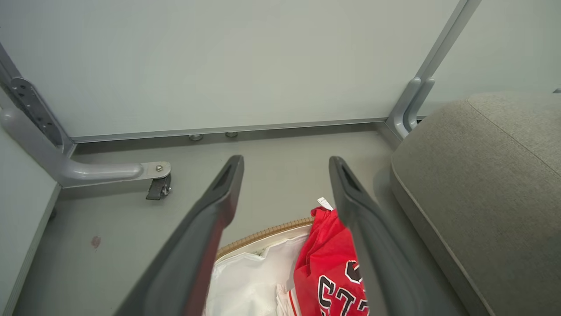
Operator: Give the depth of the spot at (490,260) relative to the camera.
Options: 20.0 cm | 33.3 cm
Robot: 33.3 cm
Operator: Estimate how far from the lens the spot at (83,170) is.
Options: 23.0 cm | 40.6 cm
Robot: 40.6 cm
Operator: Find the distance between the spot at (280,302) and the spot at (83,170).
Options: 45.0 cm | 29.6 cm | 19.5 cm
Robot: 45.0 cm
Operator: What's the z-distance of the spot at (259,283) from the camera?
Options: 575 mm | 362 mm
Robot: 362 mm
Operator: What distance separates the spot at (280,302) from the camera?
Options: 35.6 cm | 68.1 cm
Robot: 35.6 cm
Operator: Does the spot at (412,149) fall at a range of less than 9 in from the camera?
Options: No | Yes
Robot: No
